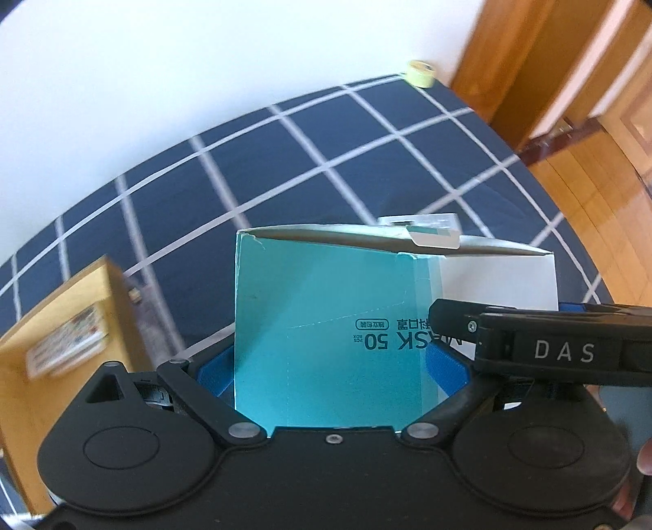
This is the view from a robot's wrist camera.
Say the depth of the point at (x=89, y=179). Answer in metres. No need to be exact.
It's roughly 0.39 m from the lens.
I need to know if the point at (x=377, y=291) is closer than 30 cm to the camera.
Yep
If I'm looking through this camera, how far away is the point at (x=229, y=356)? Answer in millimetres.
Estimated at 123 mm.
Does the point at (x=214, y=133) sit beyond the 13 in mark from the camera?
Yep
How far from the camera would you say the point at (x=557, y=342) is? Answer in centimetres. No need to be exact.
Its depth is about 7 cm.
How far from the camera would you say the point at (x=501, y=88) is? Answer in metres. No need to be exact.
1.11 m or so.
